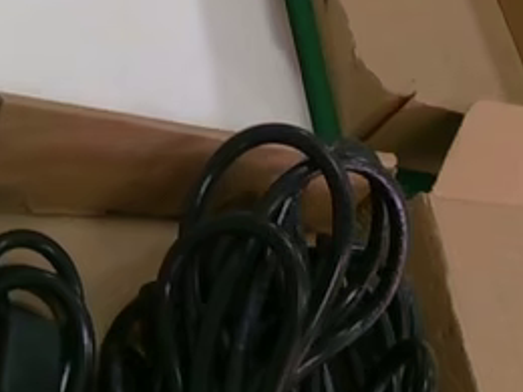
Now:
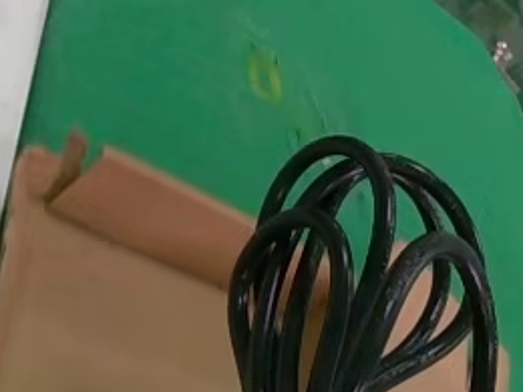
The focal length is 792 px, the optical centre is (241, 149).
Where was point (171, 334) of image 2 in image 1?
out of view
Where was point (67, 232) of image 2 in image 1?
out of view
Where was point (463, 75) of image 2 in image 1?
out of view
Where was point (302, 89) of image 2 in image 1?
out of view
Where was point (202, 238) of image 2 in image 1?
out of view
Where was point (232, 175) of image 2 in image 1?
out of view
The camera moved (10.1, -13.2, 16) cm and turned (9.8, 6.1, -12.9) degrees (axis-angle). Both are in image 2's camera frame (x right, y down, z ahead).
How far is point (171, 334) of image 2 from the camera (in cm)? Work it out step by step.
In image 1: out of view, so can't triangulate
Depth ≈ 40.5 cm
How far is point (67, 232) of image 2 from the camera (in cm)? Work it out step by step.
In image 1: out of view, so can't triangulate
Depth ≈ 38.9 cm
